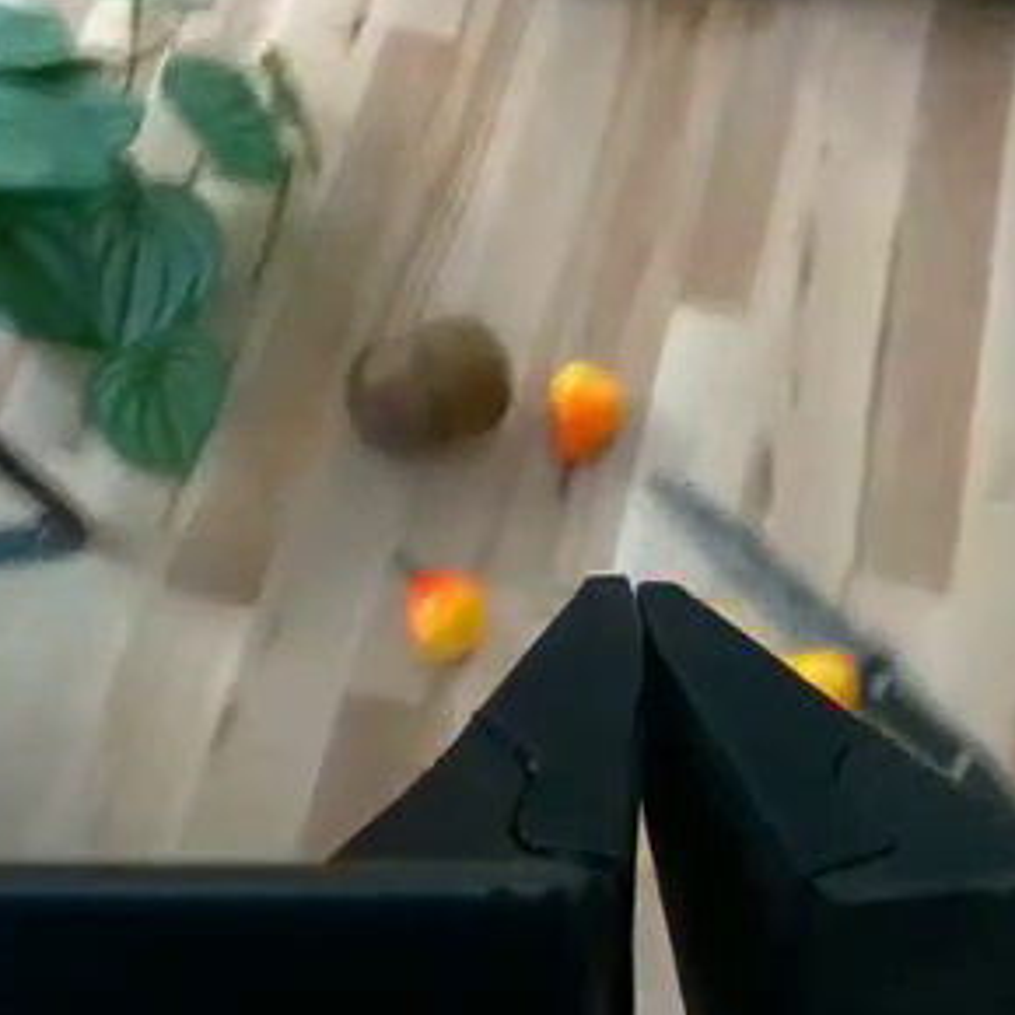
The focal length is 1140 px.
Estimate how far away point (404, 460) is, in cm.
47.1
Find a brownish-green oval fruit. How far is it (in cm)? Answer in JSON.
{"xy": [428, 376], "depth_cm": 43.8}
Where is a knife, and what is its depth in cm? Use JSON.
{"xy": [771, 582], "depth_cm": 44.9}
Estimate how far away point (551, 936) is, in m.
0.034
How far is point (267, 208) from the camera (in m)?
0.469
